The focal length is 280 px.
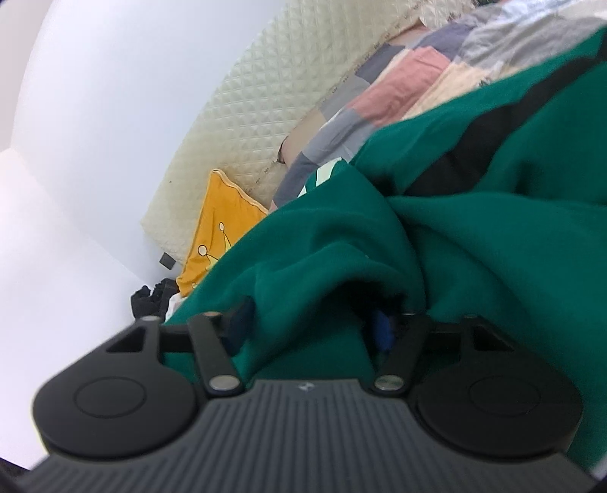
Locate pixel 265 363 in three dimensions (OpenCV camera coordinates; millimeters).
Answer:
(-18, 53, 106)

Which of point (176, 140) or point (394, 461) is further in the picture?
point (176, 140)

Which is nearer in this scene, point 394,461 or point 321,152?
point 394,461

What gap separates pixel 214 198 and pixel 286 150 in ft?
1.08

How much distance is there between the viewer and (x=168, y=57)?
35.91 inches

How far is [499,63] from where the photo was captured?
0.33m

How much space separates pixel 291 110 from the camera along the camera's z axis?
924 millimetres

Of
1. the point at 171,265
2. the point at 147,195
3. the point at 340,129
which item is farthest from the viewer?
the point at 171,265

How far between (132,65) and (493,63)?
1.36 m

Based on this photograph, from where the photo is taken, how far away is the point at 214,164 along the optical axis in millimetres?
1059

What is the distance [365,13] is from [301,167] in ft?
2.00

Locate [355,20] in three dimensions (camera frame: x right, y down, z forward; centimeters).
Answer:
(15.7, -72.2, 73.6)

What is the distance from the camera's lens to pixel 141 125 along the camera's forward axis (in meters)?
1.07

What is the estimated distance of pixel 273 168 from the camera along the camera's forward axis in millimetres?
1024

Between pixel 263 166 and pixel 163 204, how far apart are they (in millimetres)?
548

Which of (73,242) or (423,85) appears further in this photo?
(73,242)

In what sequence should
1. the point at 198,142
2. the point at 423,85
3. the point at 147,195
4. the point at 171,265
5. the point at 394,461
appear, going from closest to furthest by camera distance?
the point at 394,461, the point at 423,85, the point at 198,142, the point at 147,195, the point at 171,265

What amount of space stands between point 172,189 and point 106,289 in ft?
2.71

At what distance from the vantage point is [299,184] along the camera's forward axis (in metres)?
0.71

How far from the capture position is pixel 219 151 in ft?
3.38

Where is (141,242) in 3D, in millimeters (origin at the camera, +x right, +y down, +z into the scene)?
(-968, 39, 1424)

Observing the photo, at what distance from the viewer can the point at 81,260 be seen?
1310 millimetres

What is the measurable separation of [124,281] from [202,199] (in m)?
0.90
